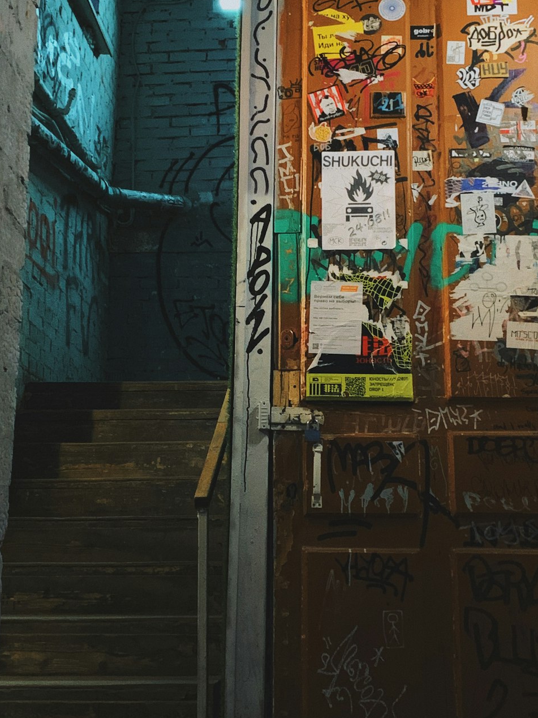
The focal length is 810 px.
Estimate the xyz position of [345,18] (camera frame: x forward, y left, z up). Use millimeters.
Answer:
(3681, -351, 1553)

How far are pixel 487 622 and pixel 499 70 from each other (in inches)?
93.4

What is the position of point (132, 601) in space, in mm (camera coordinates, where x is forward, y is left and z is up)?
(4240, 719, -1274)

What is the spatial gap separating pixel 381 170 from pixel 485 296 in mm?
720

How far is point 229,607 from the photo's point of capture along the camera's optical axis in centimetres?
329

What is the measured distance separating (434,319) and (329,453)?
74 cm

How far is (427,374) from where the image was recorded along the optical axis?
3.45 metres

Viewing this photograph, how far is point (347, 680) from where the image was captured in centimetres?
320

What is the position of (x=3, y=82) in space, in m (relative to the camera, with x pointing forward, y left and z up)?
(2.33, 0.77, 0.80)

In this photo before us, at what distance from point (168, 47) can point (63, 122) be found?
250cm

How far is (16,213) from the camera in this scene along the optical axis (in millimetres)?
2402

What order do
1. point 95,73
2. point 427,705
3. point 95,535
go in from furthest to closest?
point 95,73 → point 95,535 → point 427,705

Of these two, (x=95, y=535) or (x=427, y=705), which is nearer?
(x=427, y=705)

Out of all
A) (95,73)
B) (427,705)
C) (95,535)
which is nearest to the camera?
(427,705)

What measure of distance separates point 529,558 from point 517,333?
93 cm

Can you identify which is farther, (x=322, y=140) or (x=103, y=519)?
(x=103, y=519)

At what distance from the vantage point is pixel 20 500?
4.90 m

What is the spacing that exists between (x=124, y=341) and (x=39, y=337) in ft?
6.17

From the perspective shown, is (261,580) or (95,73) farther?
(95,73)

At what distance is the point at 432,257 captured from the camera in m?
3.52

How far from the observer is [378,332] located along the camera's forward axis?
3.47 m

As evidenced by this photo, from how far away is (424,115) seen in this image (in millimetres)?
3612

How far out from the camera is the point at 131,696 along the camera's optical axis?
3624 millimetres
